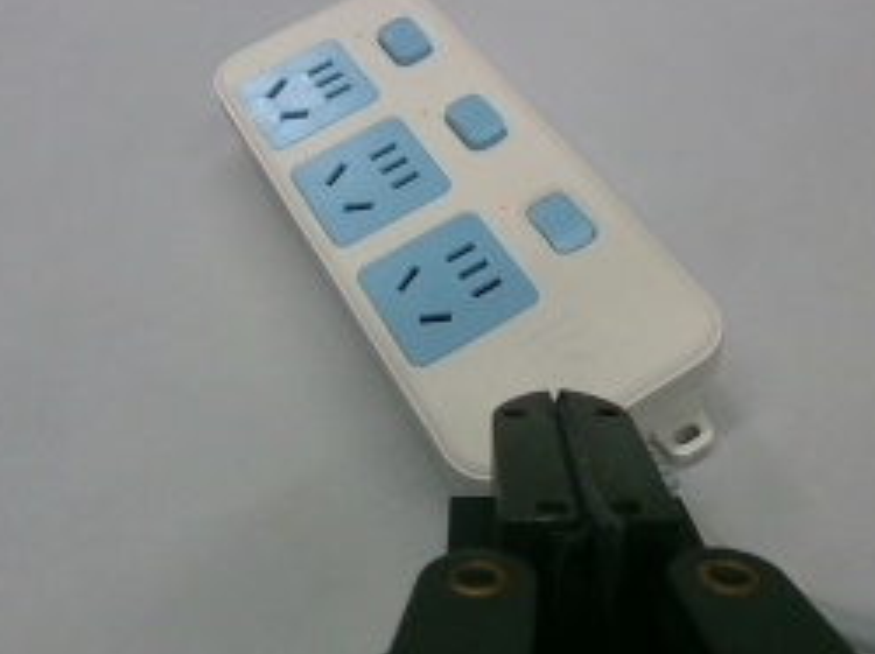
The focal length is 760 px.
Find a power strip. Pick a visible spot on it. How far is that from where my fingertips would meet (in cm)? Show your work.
Where the fingertips would meet: at (558, 453), depth ≈ 11.4 cm
Power strip: at (516, 292), depth ≈ 17.9 cm
Forward = object depth - fingertip depth = 17.9 - 11.4 = 6.5 cm
Right of the fingertips ≈ -0.4 cm
Down from the fingertips ≈ -3.4 cm
Total distance = sqrt(forward^2 + right^2 + down^2) = sqrt(6.5^2 + (-0.4)^2 + (-3.4)^2) = 7.3 cm
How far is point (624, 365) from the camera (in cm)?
16.7
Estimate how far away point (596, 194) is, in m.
0.19
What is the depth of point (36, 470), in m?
0.21
